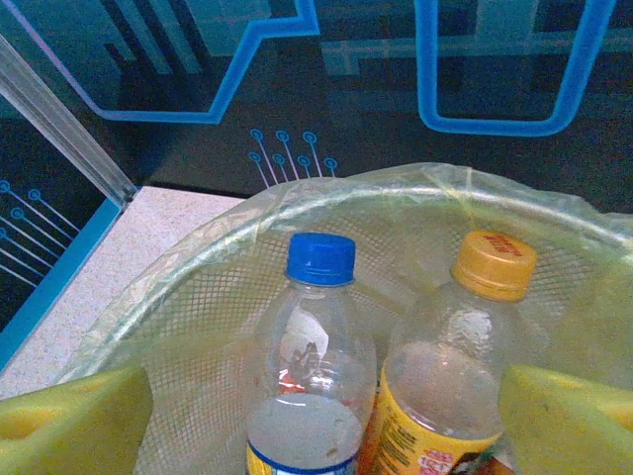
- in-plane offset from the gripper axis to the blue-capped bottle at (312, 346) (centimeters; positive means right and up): -0.4, -4.1
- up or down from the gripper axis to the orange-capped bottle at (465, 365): down
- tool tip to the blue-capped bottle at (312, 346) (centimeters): 7.3
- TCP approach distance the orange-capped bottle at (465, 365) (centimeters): 6.0
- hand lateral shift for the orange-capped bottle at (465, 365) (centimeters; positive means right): 6.3
